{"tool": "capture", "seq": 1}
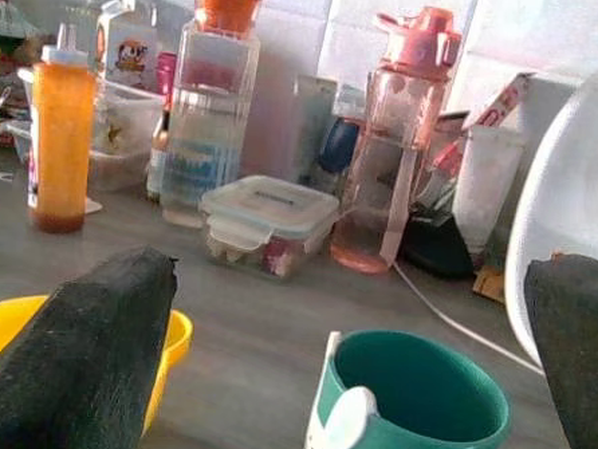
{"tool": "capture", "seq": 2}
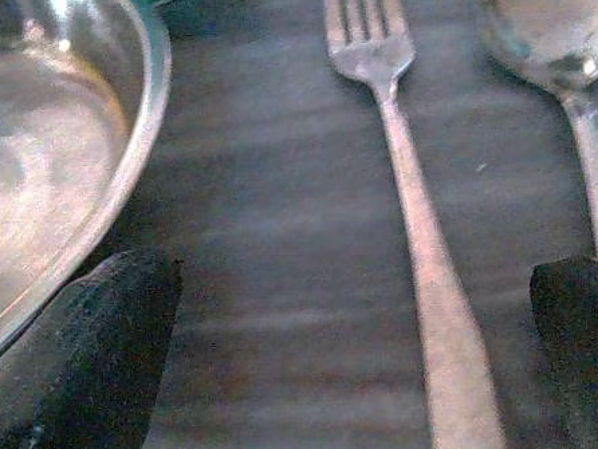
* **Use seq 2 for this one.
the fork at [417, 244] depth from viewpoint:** 11.6 centimeters
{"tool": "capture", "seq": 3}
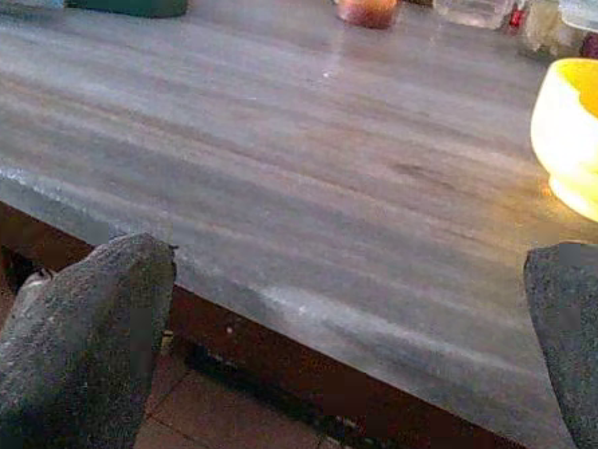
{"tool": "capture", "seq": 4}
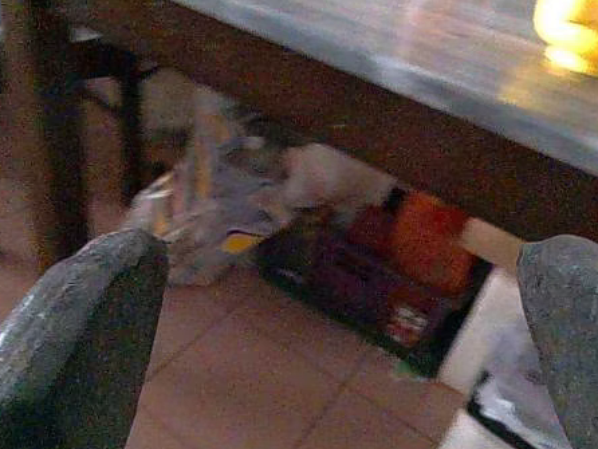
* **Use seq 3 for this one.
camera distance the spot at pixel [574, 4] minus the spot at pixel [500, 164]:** 14.8 centimeters
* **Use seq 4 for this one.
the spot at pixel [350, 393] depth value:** 101.2 centimeters
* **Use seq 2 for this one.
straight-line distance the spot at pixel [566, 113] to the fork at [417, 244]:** 5.5 centimeters
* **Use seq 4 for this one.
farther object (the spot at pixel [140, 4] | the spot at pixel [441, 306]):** the spot at pixel [441, 306]
